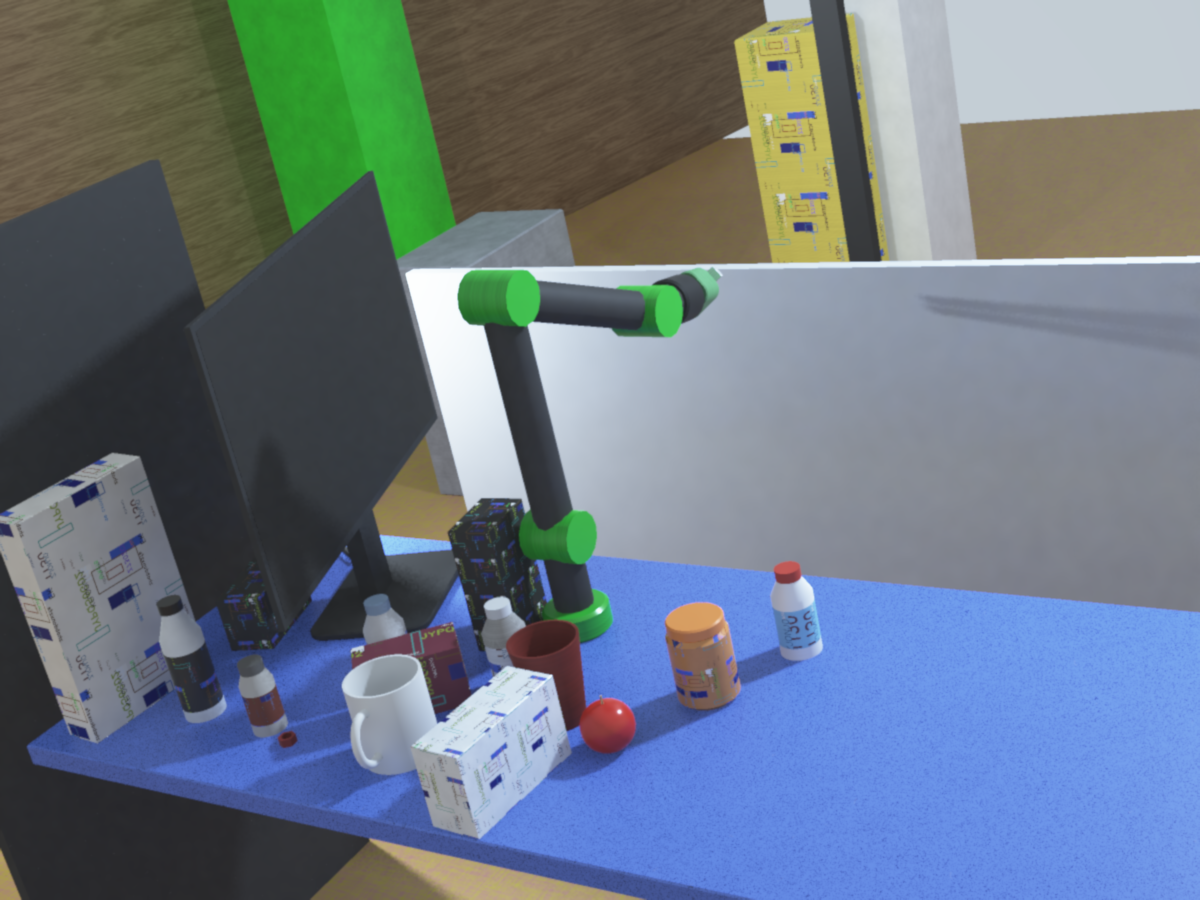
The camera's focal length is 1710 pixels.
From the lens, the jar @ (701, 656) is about 6 ft away.
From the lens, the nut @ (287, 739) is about 7 ft away.
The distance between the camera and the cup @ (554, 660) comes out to 6 ft.
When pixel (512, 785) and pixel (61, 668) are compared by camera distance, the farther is pixel (61, 668).
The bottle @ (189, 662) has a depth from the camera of 7 ft.
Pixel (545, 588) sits 7 ft from the camera.
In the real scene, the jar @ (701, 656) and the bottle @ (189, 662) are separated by 2 ft, point to point.
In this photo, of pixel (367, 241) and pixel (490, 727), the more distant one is pixel (367, 241).
